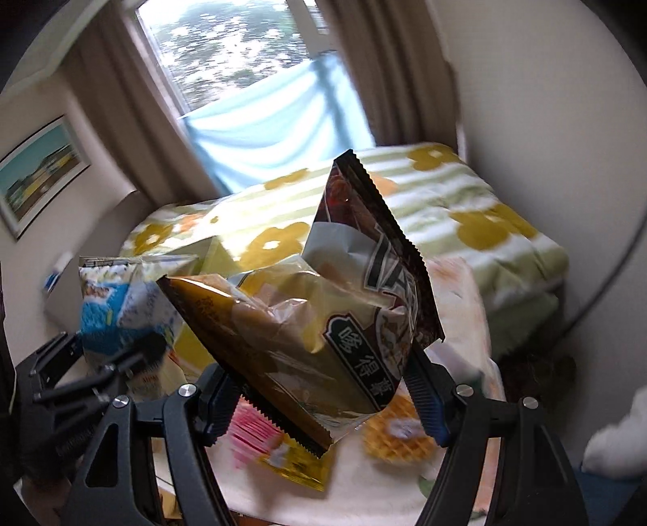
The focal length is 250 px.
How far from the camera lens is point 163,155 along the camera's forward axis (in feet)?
4.159

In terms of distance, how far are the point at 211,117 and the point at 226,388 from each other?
1.683 meters

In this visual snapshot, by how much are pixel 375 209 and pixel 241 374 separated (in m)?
0.085

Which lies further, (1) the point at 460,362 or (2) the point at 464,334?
(2) the point at 464,334

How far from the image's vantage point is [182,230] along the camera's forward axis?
1.249 metres

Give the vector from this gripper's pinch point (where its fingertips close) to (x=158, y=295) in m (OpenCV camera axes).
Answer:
(-0.106, -0.025, 0.004)

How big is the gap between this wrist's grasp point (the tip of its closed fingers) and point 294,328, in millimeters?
55

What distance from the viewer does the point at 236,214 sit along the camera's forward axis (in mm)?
1137

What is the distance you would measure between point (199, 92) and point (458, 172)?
1.546 m

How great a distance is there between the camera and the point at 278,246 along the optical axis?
2.851ft

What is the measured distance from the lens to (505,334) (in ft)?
1.668

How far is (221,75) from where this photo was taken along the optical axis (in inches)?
41.05

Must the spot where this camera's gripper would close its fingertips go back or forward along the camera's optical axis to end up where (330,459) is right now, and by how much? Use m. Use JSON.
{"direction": "forward", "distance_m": 0.109}

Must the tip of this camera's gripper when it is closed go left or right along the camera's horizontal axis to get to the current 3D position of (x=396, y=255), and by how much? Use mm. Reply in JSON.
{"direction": "right", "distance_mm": 29}

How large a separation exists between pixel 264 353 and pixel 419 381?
0.061 metres

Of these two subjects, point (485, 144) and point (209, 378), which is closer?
point (209, 378)

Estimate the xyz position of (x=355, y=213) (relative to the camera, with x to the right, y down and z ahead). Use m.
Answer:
(0.013, -0.026, 0.101)

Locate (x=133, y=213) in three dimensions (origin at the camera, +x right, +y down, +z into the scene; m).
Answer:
(-1.312, -0.438, 1.299)

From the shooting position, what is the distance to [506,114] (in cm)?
56.5

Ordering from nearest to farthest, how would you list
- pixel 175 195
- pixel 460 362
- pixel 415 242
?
1. pixel 460 362
2. pixel 415 242
3. pixel 175 195

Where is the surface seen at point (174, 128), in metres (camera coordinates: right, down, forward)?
(-0.910, -0.903, 1.106)

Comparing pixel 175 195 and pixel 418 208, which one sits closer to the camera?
pixel 418 208

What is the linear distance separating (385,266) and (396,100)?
4.362 ft

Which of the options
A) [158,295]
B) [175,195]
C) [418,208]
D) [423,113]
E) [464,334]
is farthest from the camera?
[175,195]

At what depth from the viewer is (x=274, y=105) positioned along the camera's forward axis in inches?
47.18

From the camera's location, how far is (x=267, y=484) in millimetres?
236

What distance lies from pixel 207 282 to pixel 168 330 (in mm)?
92
